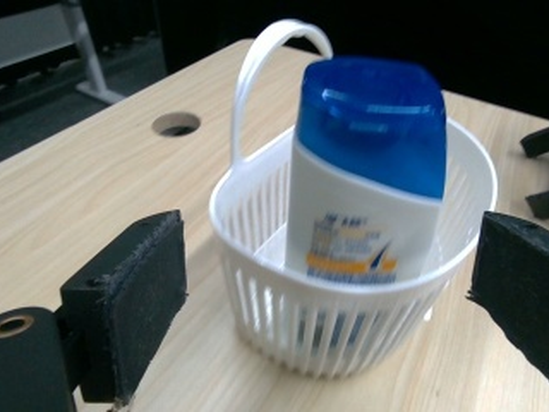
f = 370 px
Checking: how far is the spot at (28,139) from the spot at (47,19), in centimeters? It's about 46.2 centimeters.
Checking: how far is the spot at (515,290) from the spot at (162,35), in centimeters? It's about 162.4 centimeters.
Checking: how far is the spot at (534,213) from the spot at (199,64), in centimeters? It's about 42.2 centimeters.
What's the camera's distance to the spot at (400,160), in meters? It's about 0.110 meters away.
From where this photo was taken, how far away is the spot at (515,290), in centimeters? 8.0 centimeters, roughly.
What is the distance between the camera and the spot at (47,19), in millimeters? Depth: 1460 millimeters.
